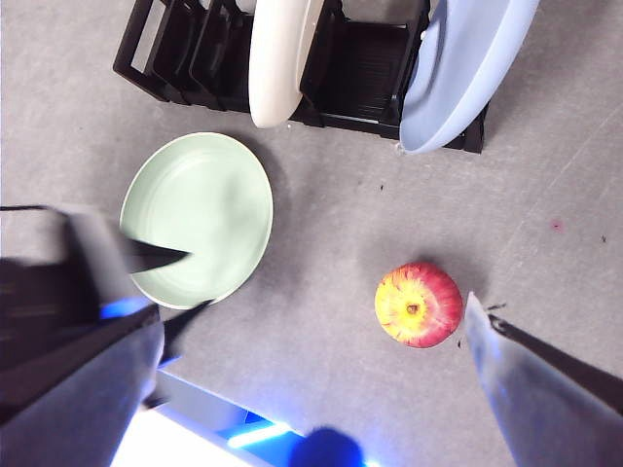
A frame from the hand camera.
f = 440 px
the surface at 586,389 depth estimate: 8.5 centimetres
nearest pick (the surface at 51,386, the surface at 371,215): the surface at 51,386
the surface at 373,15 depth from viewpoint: 48.0 centimetres
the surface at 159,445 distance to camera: 48.2 centimetres
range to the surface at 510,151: 40.5 centimetres
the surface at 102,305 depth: 27.3 centimetres
